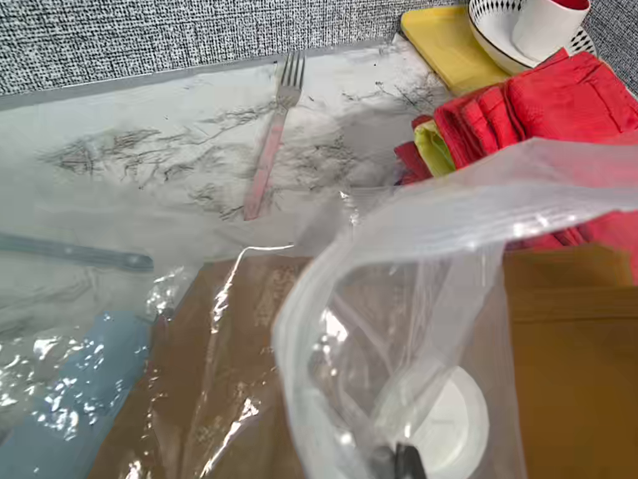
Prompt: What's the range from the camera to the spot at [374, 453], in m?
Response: 0.092 m

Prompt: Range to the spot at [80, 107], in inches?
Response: 16.9 in

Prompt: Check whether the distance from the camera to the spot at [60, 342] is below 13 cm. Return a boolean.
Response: False

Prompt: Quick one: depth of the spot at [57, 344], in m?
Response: 0.316 m

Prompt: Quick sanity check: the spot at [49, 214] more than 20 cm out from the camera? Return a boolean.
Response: True

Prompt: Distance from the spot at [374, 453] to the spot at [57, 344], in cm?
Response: 29.1 cm

